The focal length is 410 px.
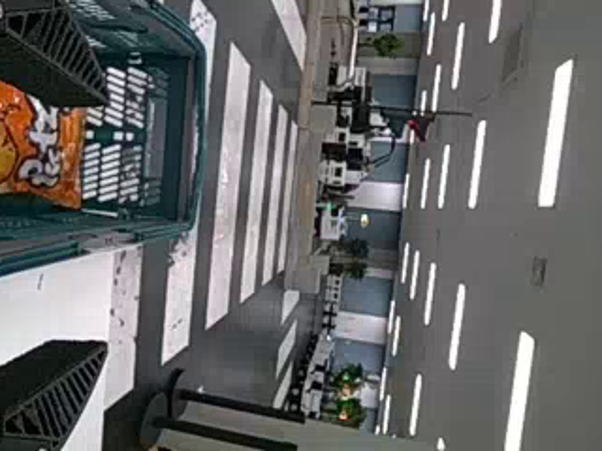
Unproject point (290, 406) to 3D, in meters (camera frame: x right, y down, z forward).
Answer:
(-0.240, 3.967, 8.911)

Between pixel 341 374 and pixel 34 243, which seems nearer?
pixel 34 243

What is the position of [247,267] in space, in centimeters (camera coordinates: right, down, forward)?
(-56.4, 44.1, 422.3)

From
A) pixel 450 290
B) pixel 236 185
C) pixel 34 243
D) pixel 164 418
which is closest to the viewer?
pixel 34 243

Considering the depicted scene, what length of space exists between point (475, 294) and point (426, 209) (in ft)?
15.856

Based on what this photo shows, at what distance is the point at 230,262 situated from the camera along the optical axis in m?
3.619

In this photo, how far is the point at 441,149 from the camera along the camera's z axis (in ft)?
29.986

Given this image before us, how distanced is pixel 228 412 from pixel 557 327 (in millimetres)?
2641

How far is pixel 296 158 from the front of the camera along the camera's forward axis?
658.9cm

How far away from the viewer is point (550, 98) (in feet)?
13.326

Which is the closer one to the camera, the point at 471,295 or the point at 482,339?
the point at 482,339

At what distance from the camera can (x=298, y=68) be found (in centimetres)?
581.4

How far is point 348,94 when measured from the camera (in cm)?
860.8

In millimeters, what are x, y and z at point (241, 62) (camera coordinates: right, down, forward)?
(-494, -1350, 3334)

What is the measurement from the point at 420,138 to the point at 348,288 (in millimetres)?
8961

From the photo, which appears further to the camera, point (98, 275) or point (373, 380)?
point (373, 380)

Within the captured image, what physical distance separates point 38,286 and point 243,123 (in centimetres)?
328.5

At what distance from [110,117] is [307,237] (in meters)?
7.061

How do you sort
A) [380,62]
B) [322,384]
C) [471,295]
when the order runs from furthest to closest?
[380,62], [322,384], [471,295]

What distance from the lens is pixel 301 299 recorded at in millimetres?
9416

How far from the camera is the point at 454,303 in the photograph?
6.662m

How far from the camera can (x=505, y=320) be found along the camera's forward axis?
14.642ft

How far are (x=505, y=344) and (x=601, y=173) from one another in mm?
2073
